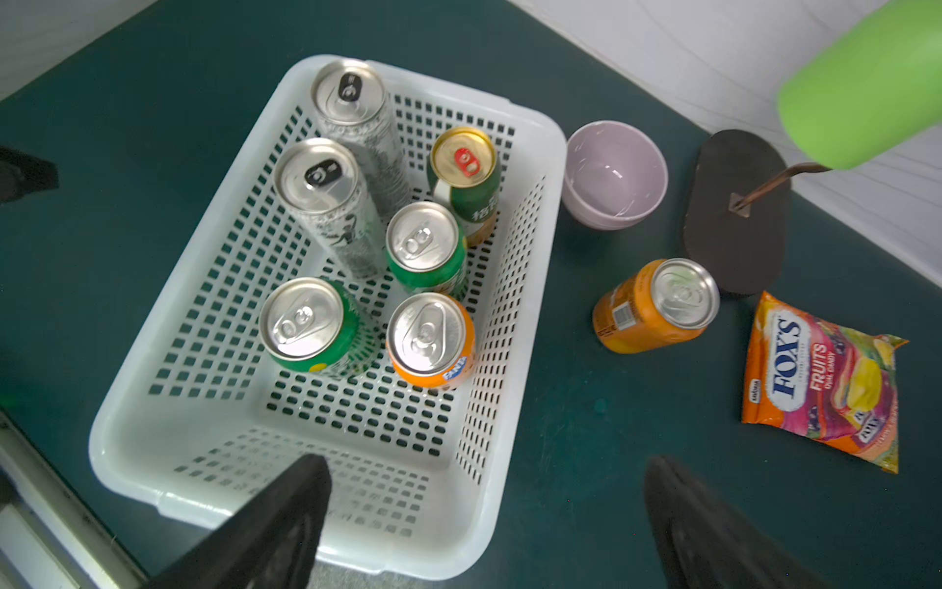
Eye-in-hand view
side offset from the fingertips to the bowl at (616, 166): Right by 16.4 centimetres
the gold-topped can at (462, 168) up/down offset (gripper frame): Up by 4.8 centimetres
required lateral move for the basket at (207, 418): Left
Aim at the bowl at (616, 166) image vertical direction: Up
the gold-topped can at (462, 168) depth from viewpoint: 27.7 centimetres
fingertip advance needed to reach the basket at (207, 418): 13.6 centimetres
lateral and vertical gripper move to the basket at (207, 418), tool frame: Left by 22.7 centimetres; down by 12.5 centimetres
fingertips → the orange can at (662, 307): 22.9 centimetres
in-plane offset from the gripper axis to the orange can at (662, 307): Right by 14.6 centimetres; down by 4.4 centimetres
